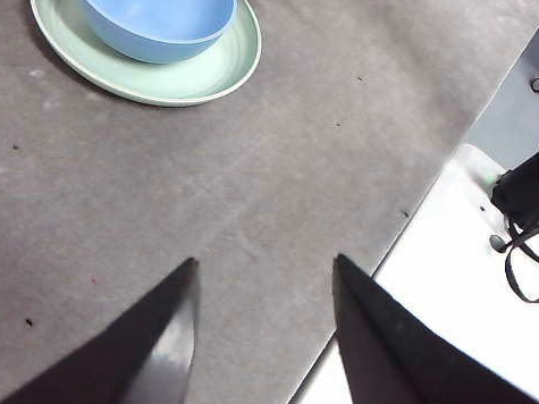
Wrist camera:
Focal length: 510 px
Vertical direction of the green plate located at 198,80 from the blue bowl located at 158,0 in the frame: down
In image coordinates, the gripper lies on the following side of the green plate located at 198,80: right.
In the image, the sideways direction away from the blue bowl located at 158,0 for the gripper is right.
